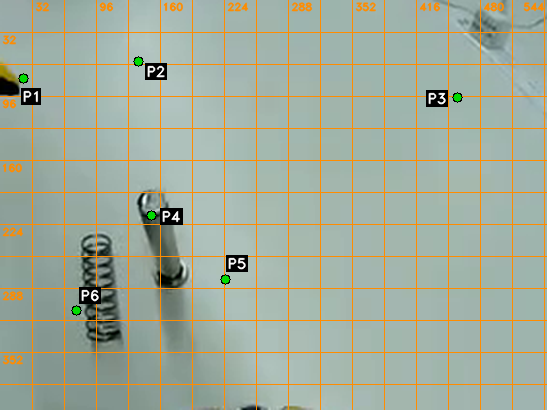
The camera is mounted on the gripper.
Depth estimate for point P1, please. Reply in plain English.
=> Along the camera's viewing axis, point P1 is 11.3 inches out.
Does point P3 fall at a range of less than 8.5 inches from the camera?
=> No
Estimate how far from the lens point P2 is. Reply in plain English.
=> From the viewpoint of this photo, point P2 is 11.9 inches away.
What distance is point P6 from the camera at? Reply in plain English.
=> Point P6 lies at roughly 6.9 inches from the camera.
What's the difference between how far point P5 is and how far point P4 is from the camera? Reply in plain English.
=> Relative to the camera, point P5 is deeper than point P4 by 1.9 inches.
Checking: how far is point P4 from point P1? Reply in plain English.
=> Going straight from point P4 to point P1 covers 9.6 inches.
